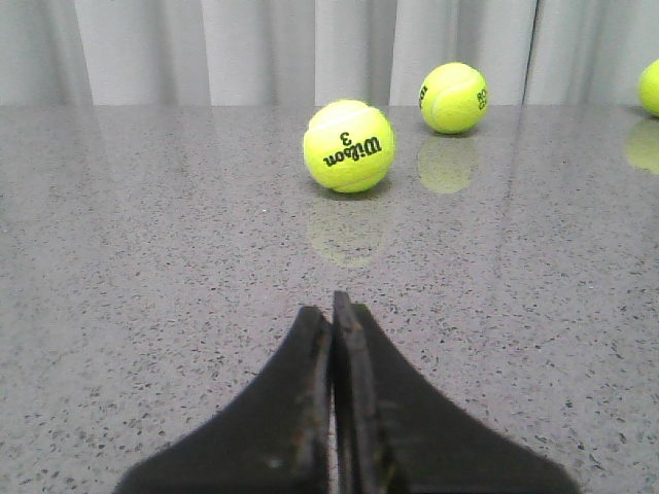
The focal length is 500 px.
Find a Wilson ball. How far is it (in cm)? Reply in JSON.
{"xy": [348, 143], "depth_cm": 35.7}
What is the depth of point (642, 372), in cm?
21.2
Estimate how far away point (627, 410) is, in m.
0.19
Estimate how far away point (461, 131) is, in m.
0.52
